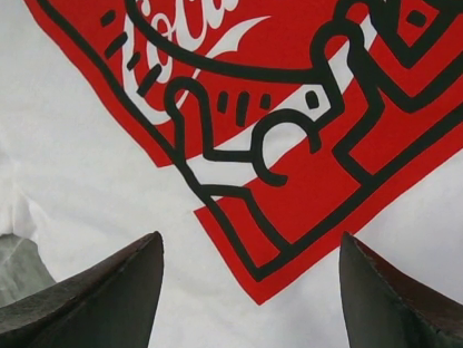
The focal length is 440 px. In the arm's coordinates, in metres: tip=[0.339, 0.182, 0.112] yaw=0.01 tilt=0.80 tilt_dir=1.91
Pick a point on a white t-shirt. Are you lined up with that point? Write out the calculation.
White t-shirt: pixel (351, 117)
Where the gripper would land if lowered straight down: (314, 203)
Gap right in the picture ≈ 0.019 m
Gap up in the picture ≈ 0.046 m
Picture right, in the arm's axes = (cos(yaw), sin(yaw)) = (cos(0.01), sin(0.01)) = (1.000, 0.010)
Picture up, in the arm's axes = (-sin(yaw), cos(yaw)) = (-0.010, 1.000)
Move = gap right × picture right + gap up × picture up = 0.019 × (1.000, 0.010) + 0.046 × (-0.010, 1.000) = (0.019, 0.046) m
Goal = tip + move = (0.339, 0.182) + (0.019, 0.046) = (0.358, 0.228) m
Distance to move = √(0.019² + 0.046²) = 0.050 m
Lined up (within 0.02 m)? 0.050 ≥ 0.02, so no
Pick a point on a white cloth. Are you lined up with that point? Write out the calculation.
White cloth: pixel (12, 147)
Where the gripper would land if lowered straight down: (314, 203)
Gap right in the picture ≈ -0.215 m
Gap up in the picture ≈ 0.029 m
Picture right, in the arm's axes = (cos(yaw), sin(yaw)) = (cos(0.01), sin(0.01)) = (1.000, 0.010)
Picture up, in the arm's axes = (-sin(yaw), cos(yaw)) = (-0.010, 1.000)
Move = gap right × picture right + gap up × picture up = -0.215 × (1.000, 0.010) + 0.029 × (-0.010, 1.000) = (-0.215, 0.027) m
Goal = tip + move = (0.339, 0.182) + (-0.215, 0.027) = (0.124, 0.209) m
Distance to move = √((-0.215)² + 0.027²) = 0.217 m
Lined up (within 0.02 m)? 0.217 ≥ 0.02, so no
